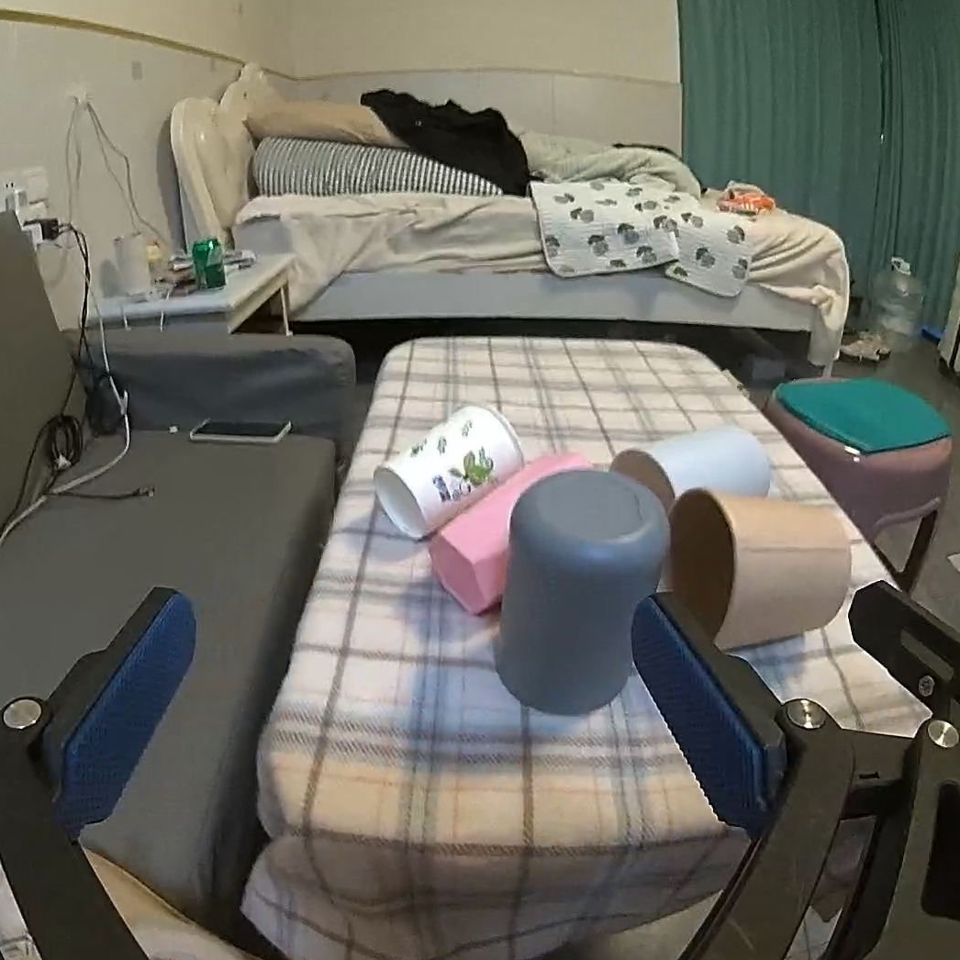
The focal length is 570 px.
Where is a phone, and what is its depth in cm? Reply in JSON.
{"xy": [215, 429], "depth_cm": 92.5}
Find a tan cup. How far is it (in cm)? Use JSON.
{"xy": [761, 570], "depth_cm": 21.9}
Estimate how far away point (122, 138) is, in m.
1.167
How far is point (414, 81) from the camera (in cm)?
255.9
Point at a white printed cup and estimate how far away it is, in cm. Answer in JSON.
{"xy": [470, 450], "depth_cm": 35.3}
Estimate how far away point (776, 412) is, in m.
0.623
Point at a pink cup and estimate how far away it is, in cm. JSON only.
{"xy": [470, 549], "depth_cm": 28.3}
